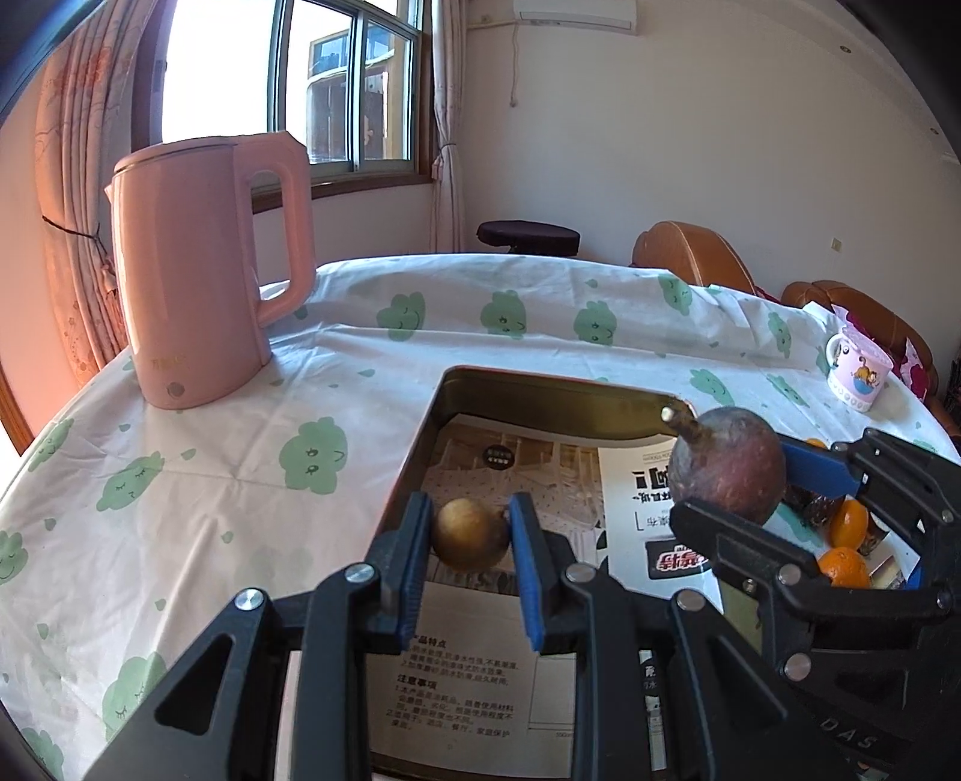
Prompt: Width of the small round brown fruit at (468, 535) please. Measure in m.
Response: 0.024 m

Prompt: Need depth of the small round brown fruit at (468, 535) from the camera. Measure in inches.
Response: 4.1 in

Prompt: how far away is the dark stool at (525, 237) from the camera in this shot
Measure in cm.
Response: 181.0 cm

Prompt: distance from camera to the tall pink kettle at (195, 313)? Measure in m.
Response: 0.218 m

